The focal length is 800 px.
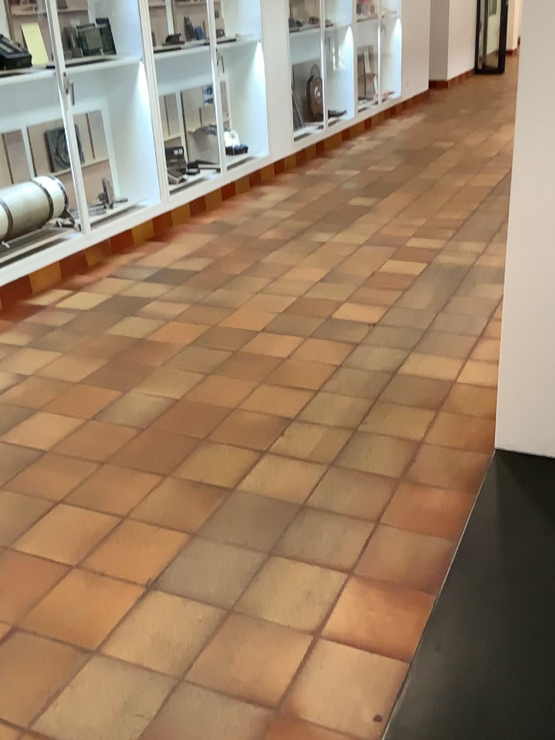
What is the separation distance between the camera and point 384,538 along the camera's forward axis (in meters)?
2.40

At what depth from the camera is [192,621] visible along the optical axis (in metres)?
2.13

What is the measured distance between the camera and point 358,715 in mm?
1829

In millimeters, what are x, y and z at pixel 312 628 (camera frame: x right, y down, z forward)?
(92, 660, 2081)

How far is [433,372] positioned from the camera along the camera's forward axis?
11.1 feet

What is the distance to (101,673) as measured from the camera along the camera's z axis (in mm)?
1983

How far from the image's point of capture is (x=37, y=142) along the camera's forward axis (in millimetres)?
4643

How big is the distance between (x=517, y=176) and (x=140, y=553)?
159 centimetres

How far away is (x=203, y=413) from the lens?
317 centimetres

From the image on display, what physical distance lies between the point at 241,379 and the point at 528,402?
1248 mm

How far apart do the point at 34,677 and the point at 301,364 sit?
72.8 inches

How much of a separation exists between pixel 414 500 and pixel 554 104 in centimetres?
127

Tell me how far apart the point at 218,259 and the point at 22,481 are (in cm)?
245

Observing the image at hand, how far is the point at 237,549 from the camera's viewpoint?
239 cm

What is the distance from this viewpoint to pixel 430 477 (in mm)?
2677

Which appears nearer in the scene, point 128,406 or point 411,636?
point 411,636

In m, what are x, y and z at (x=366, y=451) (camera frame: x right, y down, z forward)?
(0.31, 0.29, 2.85)

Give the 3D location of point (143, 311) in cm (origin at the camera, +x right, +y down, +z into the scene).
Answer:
(-70, -31, 423)

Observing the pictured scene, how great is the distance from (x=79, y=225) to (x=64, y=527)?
2.86 metres
